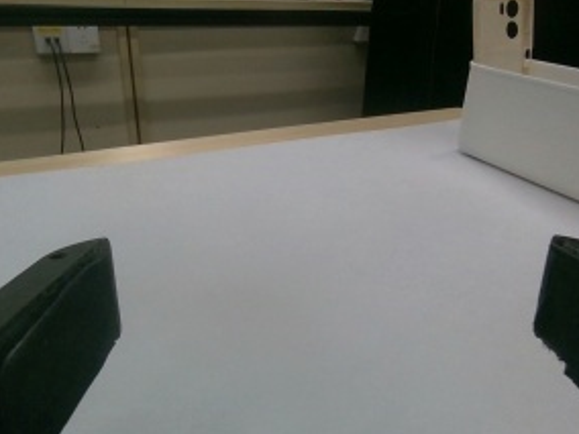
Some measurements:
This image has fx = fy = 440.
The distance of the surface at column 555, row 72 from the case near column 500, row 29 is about 7 centimetres.
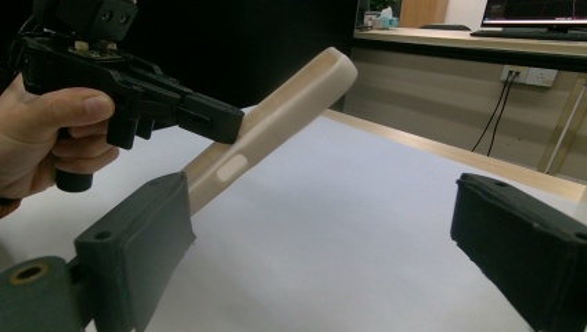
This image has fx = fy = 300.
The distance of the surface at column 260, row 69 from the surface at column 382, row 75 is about 66 centimetres.
